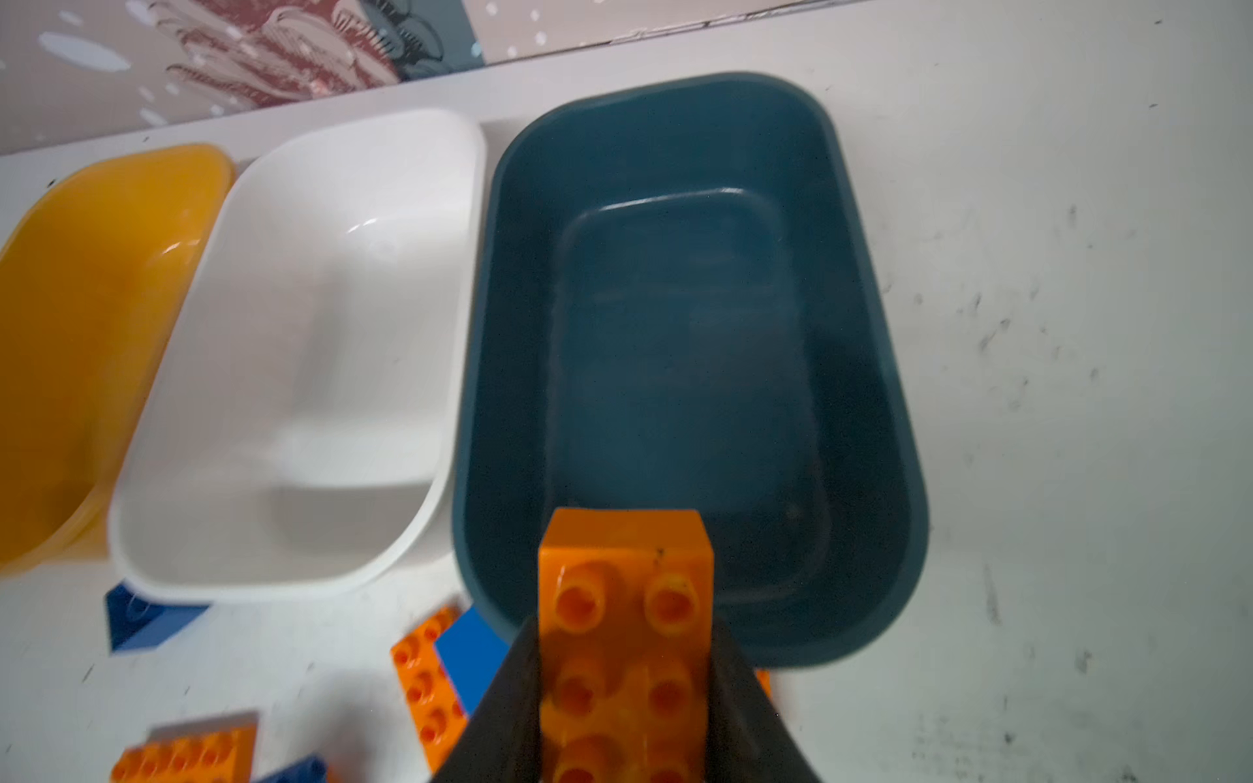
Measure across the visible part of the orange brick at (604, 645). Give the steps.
Real size ≈ 3.0 cm
Opposite edges: (540, 645), (709, 647)
Apparent size = √((709 − 540)² + (647 − 645)²) = 169 px
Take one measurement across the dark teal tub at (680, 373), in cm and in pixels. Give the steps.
Real size ≈ 16.5 cm
Opposite edges: (470, 347), (898, 381)
Apparent size = √((898 − 470)² + (381 − 347)²) = 429 px
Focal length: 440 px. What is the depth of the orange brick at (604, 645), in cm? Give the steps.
Depth = focal length × real size / apparent size = 440 × 3.0 / 169 = 7.8 cm
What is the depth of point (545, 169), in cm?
24.4
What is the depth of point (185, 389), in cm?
22.2
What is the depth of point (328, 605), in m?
0.229
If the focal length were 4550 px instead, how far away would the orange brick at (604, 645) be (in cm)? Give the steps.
Depth = focal length × real size / apparent size = 4550 × 3.0 / 169 = 80.8 cm
